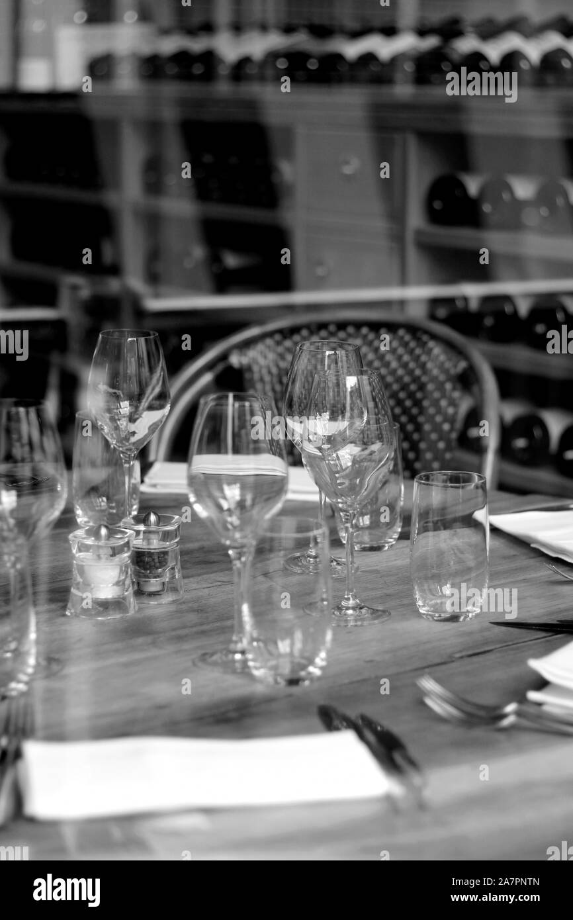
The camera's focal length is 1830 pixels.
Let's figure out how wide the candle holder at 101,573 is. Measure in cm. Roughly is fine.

5 cm.

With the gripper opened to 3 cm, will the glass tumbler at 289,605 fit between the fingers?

No.

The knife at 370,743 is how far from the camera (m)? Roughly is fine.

1.22 m.

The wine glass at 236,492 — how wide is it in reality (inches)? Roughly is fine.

3 in.

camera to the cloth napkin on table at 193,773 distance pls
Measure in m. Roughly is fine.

1.18 m.

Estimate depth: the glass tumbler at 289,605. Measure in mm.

1325 mm.

